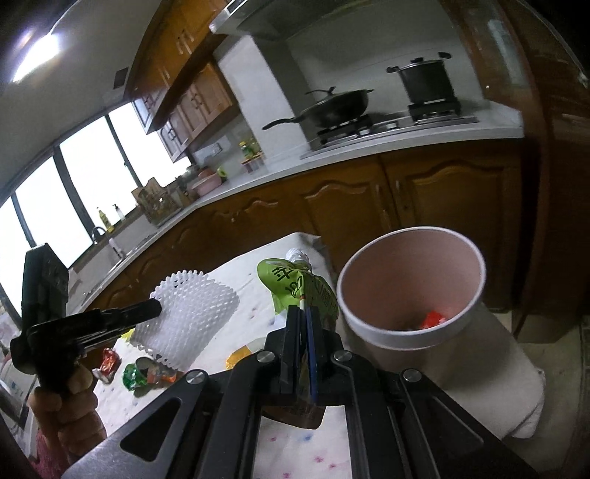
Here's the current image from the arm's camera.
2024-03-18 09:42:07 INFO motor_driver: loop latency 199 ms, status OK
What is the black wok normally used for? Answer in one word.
Cooking
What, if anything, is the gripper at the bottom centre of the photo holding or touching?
It is holding a green packet.
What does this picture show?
A kitchen with wooden cabinets and a stove, where a cloth-covered table holds a pink bin and some colourful wrappers, with one gripper in front and another held by a hand on the left.
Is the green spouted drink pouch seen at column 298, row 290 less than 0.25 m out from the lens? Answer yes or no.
Yes
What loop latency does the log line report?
The log line reports a loop latency of 199 ms.
